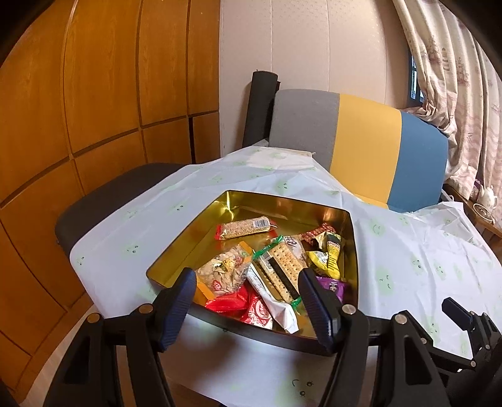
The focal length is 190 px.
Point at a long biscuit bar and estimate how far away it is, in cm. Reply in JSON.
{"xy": [246, 227], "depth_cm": 35.9}
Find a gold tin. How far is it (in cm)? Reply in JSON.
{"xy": [201, 232], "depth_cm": 36.6}
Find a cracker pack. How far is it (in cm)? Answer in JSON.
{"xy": [284, 266], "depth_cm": 26.5}
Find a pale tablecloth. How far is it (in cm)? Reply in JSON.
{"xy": [408, 250], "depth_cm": 32.9}
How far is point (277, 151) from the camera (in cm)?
89.9
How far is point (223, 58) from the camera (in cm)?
109.4
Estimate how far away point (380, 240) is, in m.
0.35
